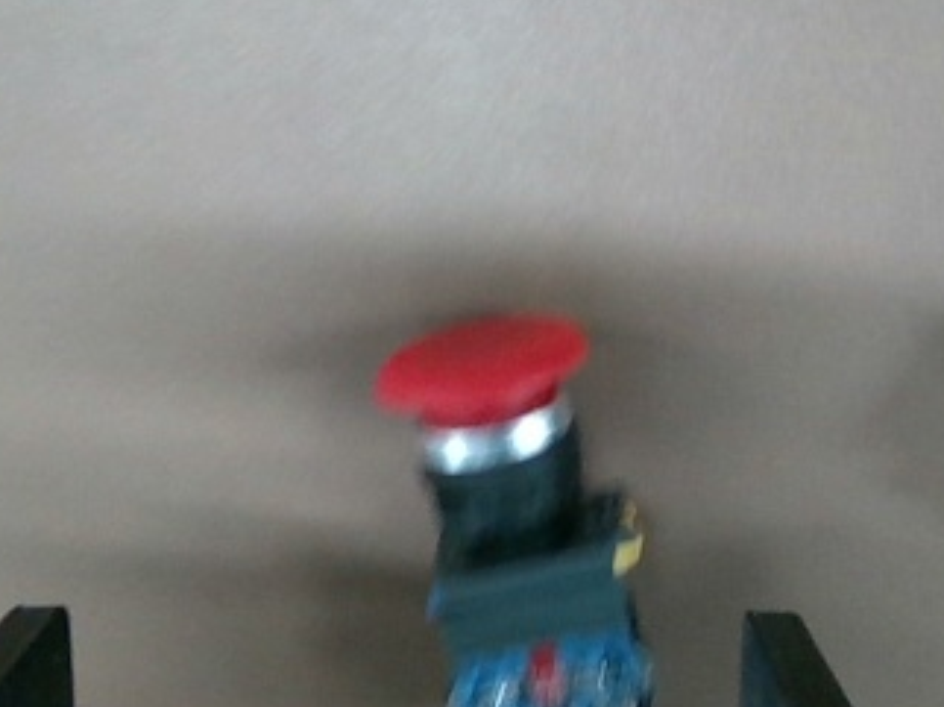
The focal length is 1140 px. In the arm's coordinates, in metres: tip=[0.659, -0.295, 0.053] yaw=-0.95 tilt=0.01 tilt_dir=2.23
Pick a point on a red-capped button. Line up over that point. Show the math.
Red-capped button: at (502, 368)
Spot straight below the gripper: (427, 527)
Error right in the image ≈ 0.014 m
Error up in the image ≈ 0.030 m
Image right, in the arm's axes = (cos(yaw), sin(yaw)) = (cos(-0.95), sin(-0.95)) = (0.582, -0.813)
Image up, in the arm's axes = (-sin(yaw), cos(yaw)) = (0.813, 0.582)
Move = error right * image right + error up * image up = 0.014 * (0.582, -0.813) + 0.030 * (0.813, 0.582) = (0.033, 0.006) m
New position = tip + move = (0.659, -0.295) + (0.033, 0.006) = (0.692, -0.289) m
Length of the move = sqrt(0.033^2 + 0.006^2) = 0.034 m
Lined up before moving (within 0.02 m)? 0.034 >= 0.02, so no
